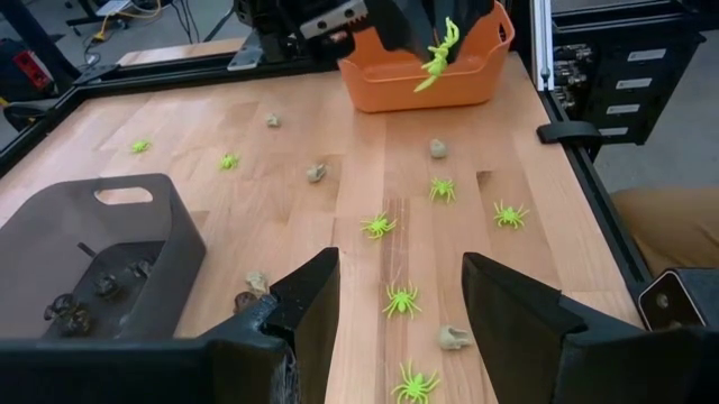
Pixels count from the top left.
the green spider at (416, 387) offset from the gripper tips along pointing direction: 9 cm
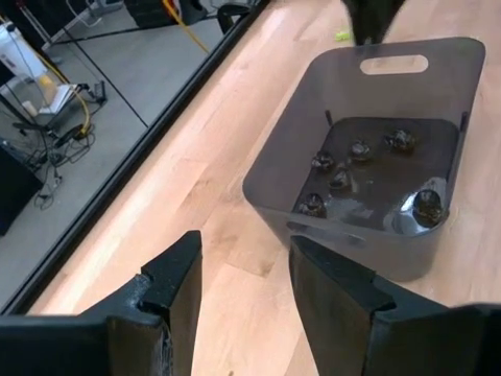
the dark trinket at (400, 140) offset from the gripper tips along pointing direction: 22 cm
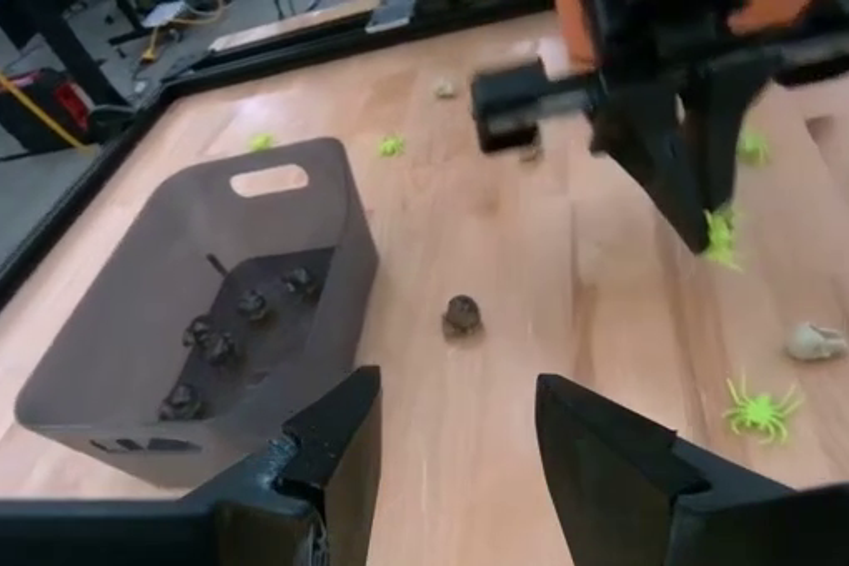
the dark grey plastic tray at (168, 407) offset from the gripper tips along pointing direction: 18 cm
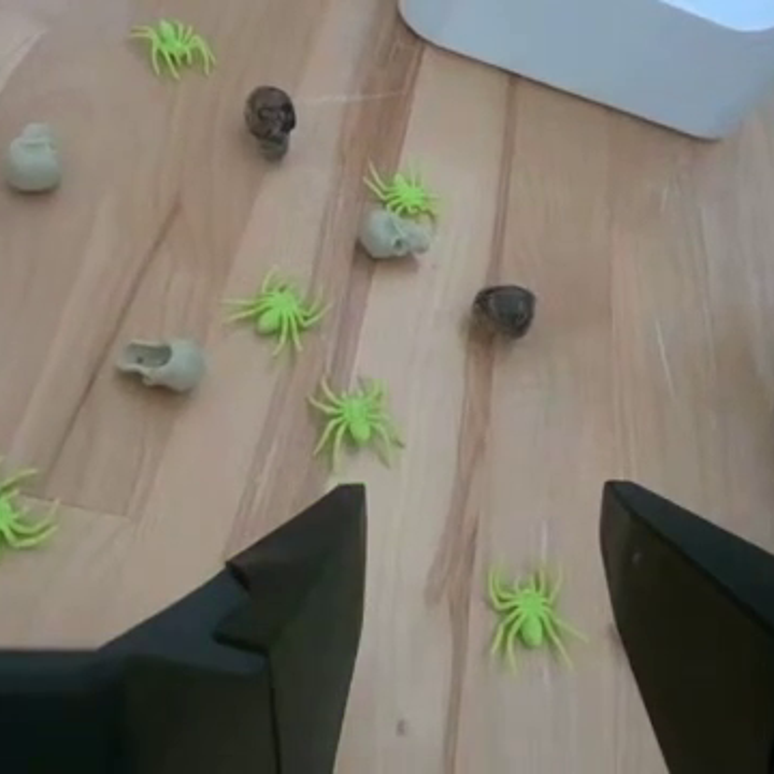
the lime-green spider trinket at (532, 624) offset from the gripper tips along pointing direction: 7 cm
